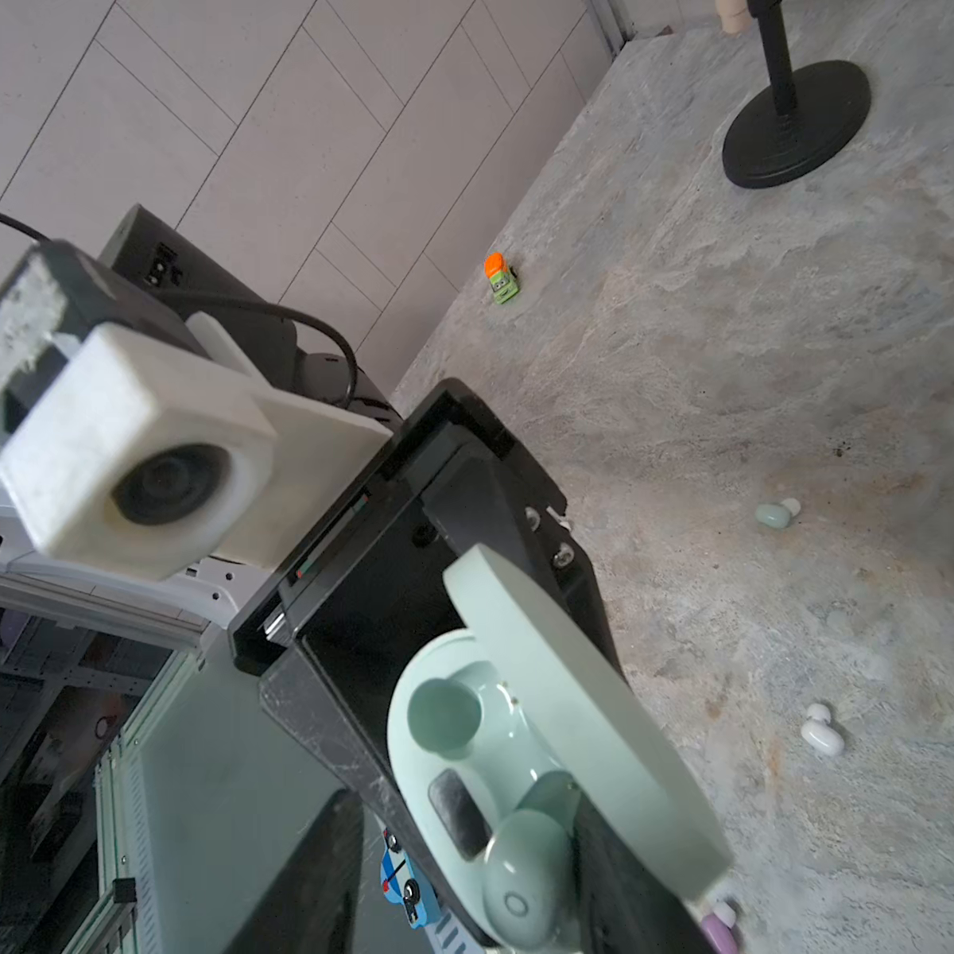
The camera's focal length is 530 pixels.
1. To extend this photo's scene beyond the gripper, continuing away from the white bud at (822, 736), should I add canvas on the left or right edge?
left
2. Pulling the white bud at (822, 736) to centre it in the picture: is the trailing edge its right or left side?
right
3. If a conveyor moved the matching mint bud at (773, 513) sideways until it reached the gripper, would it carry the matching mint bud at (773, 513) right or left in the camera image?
left
